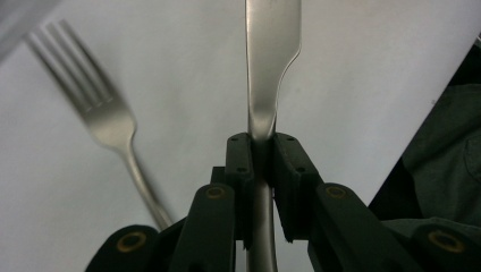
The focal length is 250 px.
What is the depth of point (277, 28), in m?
0.09
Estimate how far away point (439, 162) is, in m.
0.24
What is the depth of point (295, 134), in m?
0.16
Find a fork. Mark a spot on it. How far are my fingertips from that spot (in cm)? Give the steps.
Where the fingertips would meet: pixel (261, 152), depth ≈ 11.4 cm
Fork: pixel (87, 87), depth ≈ 13.2 cm
Forward = object depth - fingertip depth = 13.2 - 11.4 = 1.8 cm
Right of the fingertips ≈ -9.2 cm
Down from the fingertips ≈ -3.4 cm
Distance = sqrt(forward^2 + right^2 + down^2) = sqrt(1.8^2 + (-9.2)^2 + (-3.4)^2) = 10.0 cm
